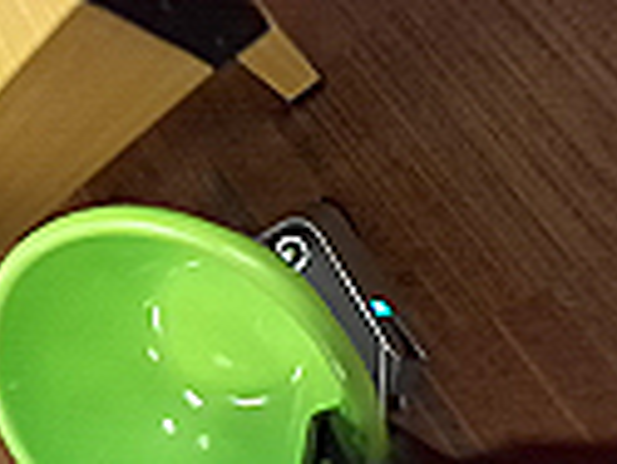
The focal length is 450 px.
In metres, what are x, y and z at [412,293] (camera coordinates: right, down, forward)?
(0.217, 0.130, 0.954)

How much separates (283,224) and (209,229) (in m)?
0.598

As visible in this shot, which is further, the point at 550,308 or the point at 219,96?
the point at 219,96

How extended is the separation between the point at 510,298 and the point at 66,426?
2.901ft

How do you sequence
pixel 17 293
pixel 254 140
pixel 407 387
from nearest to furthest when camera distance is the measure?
pixel 17 293 → pixel 407 387 → pixel 254 140

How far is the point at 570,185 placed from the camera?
2.786ft

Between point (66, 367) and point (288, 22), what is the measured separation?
973 millimetres

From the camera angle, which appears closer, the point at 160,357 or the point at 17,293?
the point at 17,293

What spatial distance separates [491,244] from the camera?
0.894 m

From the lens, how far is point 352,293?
0.689 metres

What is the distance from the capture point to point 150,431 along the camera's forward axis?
0.533 feet

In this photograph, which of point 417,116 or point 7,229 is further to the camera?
point 417,116

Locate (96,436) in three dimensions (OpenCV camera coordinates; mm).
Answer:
(-76, 74, 155)

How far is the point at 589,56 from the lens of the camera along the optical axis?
0.836 meters

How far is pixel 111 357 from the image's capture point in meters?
0.165

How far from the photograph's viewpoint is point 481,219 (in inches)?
35.22

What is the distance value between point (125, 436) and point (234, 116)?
97.3 centimetres

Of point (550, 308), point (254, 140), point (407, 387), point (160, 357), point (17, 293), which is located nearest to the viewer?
point (17, 293)

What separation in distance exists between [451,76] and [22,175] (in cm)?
79.1

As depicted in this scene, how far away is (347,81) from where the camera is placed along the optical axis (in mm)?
952

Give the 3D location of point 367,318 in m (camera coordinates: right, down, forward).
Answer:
(0.088, 0.131, 0.680)

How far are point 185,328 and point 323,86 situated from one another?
878mm

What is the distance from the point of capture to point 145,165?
3.815 ft
